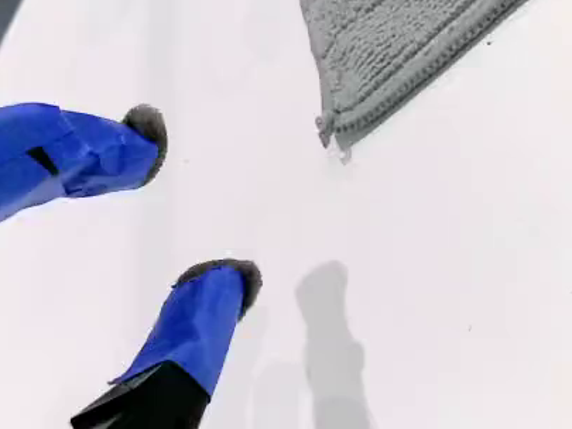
How far is the spot at (382, 336) from where the picture was taken? Answer in a sentence.
The spot at (382, 336) has a depth from the camera of 5.6 inches.
Is the spot at (528, 41) or the spot at (178, 155) the nearer one? Answer in a sentence.
In the depth comparison of the spot at (528, 41) and the spot at (178, 155), the closer one is the spot at (528, 41).
From this vantage point, how far off is the spot at (325, 326)? Answer in a sentence.
The distance between the lens and the spot at (325, 326) is 6.2 inches.
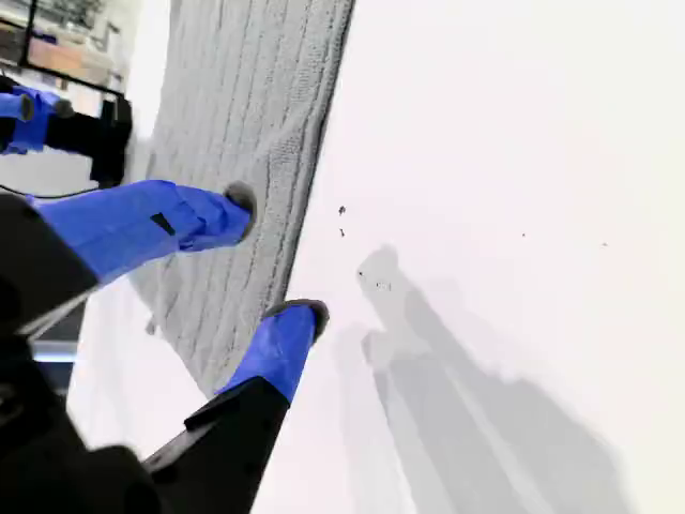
How far is the spot at (383, 171) from where the picture was taken? Answer in a sentence.
The spot at (383, 171) has a depth from the camera of 6.1 inches.
Is the spot at (618, 455) or the spot at (373, 365) the nearer one? Answer in a sentence.
In the depth comparison of the spot at (618, 455) and the spot at (373, 365), the closer one is the spot at (618, 455).
From this vantage point, how far off is the spot at (237, 120)? Answer in a sentence.
The distance between the lens and the spot at (237, 120) is 10.7 inches.
